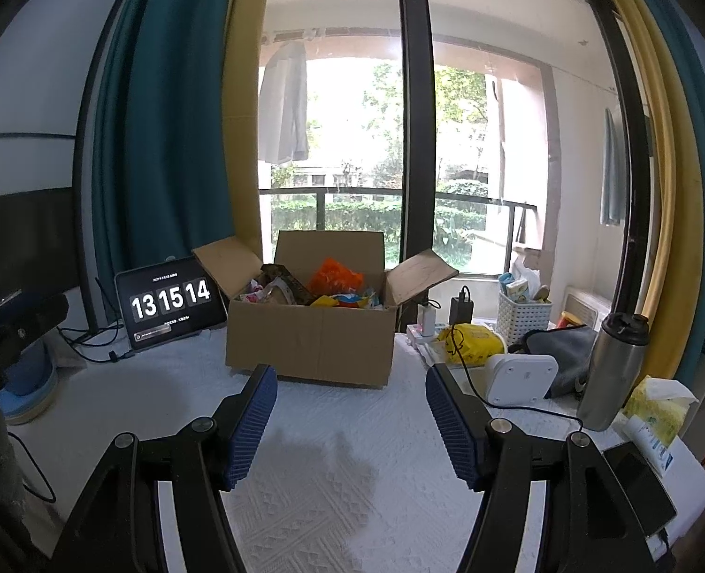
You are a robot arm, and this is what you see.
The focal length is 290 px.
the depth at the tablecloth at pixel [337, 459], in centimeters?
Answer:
30.1 cm
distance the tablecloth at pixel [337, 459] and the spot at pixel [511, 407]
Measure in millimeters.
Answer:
270 mm
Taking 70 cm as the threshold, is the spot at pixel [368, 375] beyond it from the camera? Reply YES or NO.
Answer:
NO
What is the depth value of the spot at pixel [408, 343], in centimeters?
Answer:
59.4 cm
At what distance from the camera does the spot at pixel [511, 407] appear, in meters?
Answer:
0.365 m
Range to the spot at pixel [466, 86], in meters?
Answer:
1.678 m
